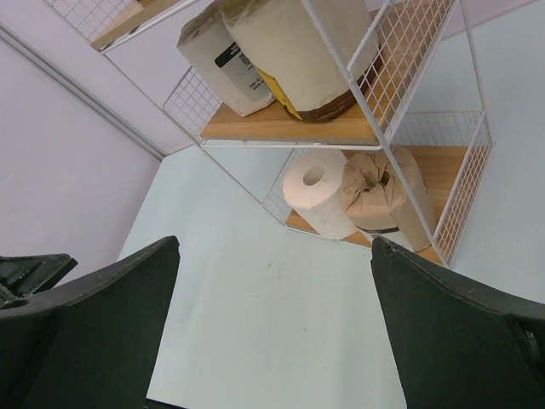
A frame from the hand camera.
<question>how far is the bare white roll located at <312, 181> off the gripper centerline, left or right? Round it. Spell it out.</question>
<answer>Right by six centimetres</answer>
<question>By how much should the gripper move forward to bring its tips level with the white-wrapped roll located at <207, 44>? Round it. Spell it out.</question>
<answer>Twenty-six centimetres</answer>
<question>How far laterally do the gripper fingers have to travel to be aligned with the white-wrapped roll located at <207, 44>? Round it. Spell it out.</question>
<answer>Left by seven centimetres</answer>
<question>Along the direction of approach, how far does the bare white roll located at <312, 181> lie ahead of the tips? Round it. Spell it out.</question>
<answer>Twenty-seven centimetres</answer>
